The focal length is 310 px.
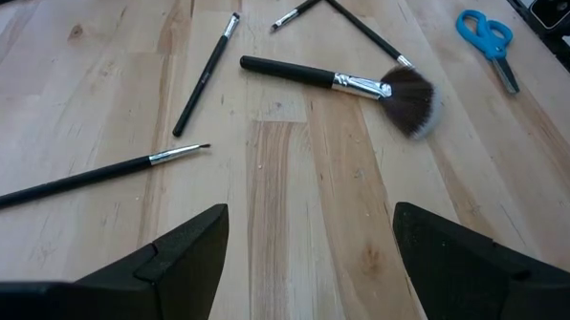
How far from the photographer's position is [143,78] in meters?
0.21

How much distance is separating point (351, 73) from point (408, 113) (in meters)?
0.06

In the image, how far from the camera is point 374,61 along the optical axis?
262mm

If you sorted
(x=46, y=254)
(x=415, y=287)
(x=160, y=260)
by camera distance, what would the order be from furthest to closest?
1. (x=46, y=254)
2. (x=415, y=287)
3. (x=160, y=260)

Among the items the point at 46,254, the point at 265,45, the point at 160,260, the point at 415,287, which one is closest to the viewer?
the point at 160,260

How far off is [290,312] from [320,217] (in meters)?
0.05

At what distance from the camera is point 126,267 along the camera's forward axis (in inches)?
2.45

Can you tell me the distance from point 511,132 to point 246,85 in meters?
0.21

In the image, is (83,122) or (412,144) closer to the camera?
(83,122)

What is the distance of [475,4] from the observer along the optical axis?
0.35 m

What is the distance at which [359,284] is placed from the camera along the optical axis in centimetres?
15.7

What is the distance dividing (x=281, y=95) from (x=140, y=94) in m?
0.10

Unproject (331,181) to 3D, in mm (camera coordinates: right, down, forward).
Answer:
(28, 13, 189)

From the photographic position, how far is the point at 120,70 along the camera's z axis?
216mm

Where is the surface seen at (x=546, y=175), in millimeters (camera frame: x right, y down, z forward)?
(185, 11, 218)

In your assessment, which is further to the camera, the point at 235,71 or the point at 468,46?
the point at 468,46

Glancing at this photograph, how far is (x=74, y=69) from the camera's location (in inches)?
8.29

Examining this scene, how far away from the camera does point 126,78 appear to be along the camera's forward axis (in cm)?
21.2

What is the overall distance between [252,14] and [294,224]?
0.20 m

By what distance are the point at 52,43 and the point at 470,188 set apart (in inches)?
12.10

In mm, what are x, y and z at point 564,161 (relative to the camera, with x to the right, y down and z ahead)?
(207, 1, 228)

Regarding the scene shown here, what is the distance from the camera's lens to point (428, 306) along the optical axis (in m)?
0.09
